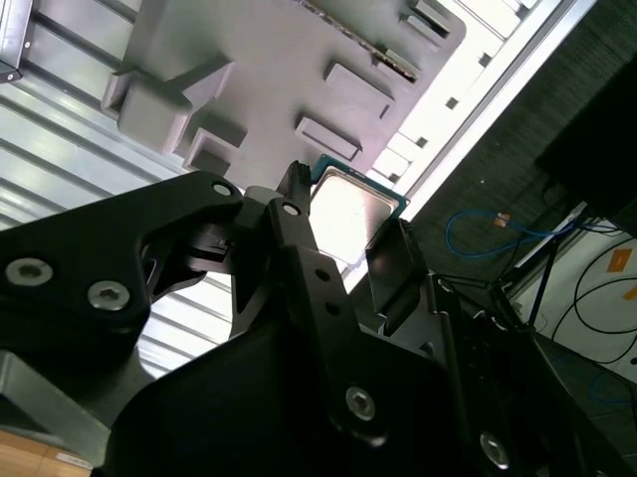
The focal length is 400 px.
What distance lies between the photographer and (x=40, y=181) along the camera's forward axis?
367 millimetres

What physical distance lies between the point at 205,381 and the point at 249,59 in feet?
0.963

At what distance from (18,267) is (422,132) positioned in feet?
1.070

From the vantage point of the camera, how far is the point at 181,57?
306mm

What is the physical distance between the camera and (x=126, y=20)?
29.9cm

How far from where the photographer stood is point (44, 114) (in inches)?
13.22

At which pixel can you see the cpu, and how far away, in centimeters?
[349,211], 15.4 centimeters

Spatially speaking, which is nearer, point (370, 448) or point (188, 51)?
point (370, 448)

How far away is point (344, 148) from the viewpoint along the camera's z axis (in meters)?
0.333

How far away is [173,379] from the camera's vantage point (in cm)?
6.3

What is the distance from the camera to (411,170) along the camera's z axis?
1.179 feet

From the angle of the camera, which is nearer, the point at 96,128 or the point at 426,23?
the point at 426,23

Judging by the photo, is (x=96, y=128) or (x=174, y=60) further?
(x=96, y=128)

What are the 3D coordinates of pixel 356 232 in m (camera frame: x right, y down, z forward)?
(0.016, -0.002, 0.158)

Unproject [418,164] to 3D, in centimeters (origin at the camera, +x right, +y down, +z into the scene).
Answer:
(9.1, -6.5, 35.7)

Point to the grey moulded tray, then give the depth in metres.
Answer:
[289,70], 0.309 metres

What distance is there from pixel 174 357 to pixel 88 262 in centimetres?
46.0

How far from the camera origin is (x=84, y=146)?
35.1cm

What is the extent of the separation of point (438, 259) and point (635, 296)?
668 mm
